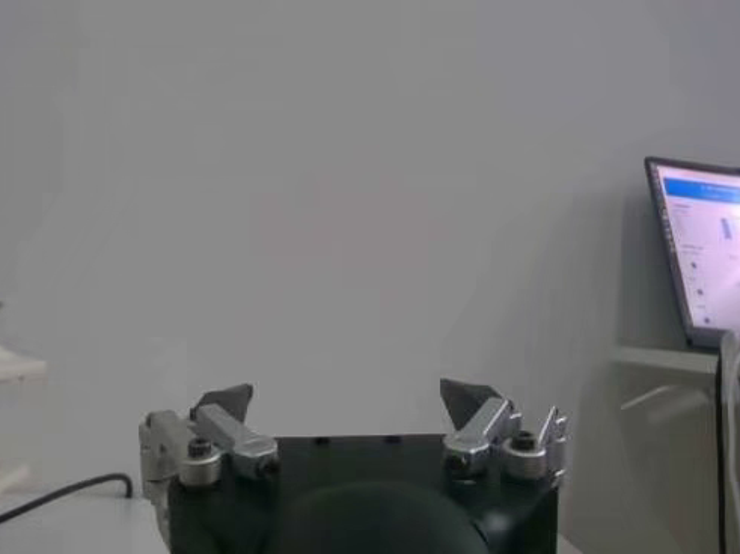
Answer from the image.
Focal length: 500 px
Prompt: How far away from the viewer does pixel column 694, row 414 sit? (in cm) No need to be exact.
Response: 60 centimeters, roughly.

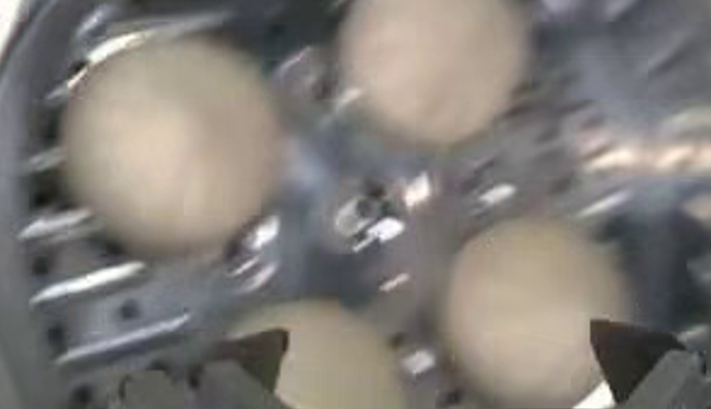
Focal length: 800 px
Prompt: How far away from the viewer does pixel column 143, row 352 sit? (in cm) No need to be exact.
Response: 29 centimeters, roughly.

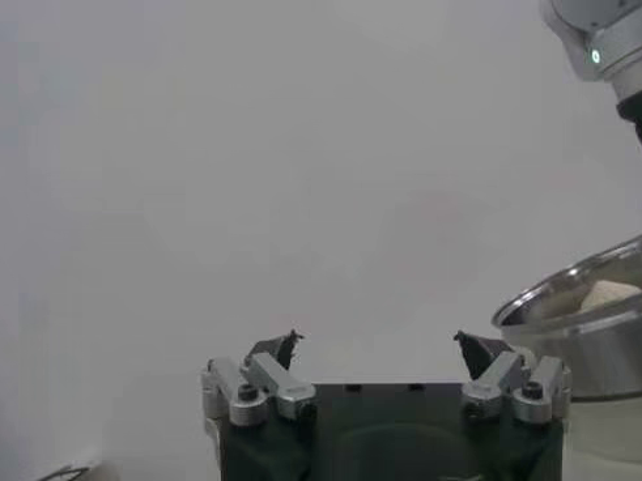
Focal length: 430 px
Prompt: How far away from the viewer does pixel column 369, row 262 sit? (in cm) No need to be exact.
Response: 72 centimeters, roughly.

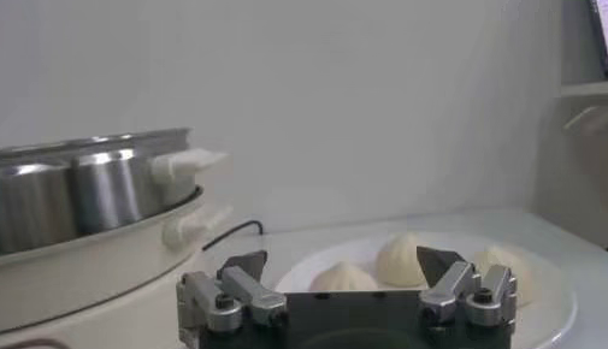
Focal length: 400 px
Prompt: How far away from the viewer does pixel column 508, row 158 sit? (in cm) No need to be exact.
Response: 78 centimeters, roughly.

